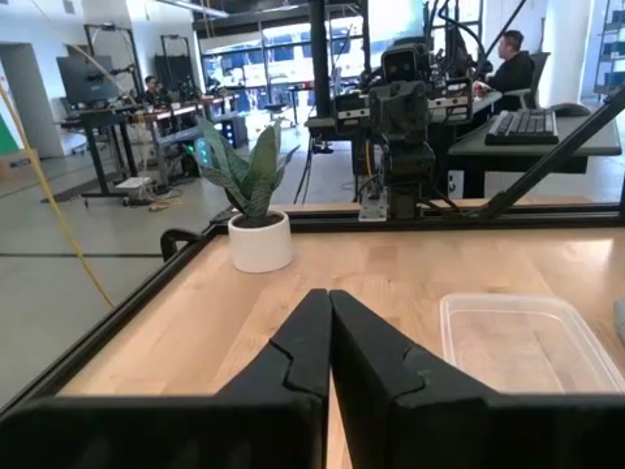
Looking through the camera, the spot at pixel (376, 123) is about 22.5 inches away.
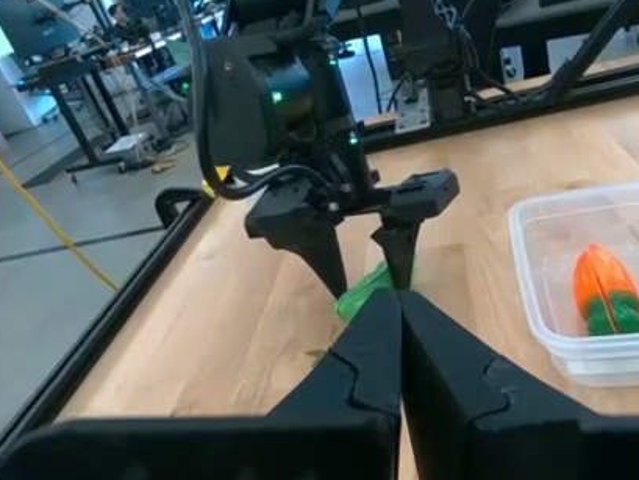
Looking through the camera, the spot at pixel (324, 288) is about 18.9 inches away.
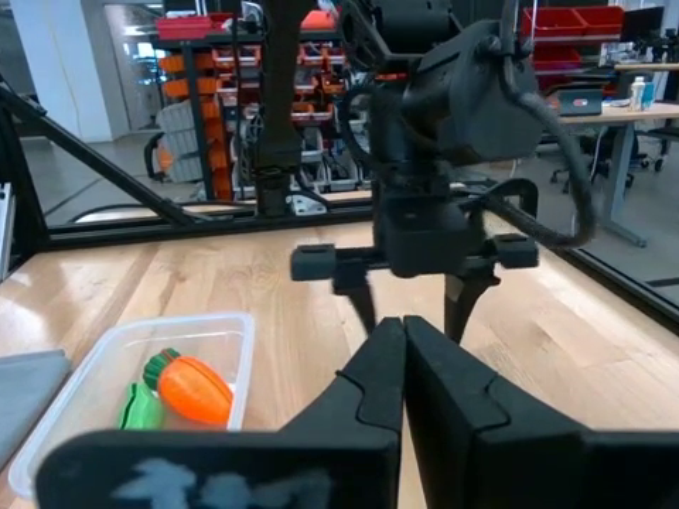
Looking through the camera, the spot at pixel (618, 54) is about 149.1 inches away.
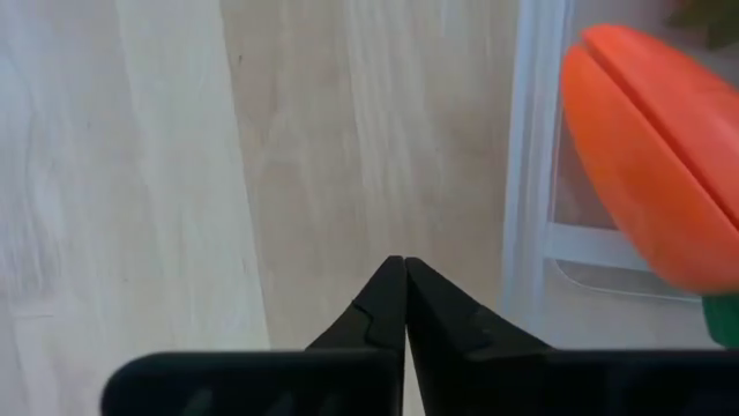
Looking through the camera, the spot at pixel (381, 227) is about 5.5 inches away.
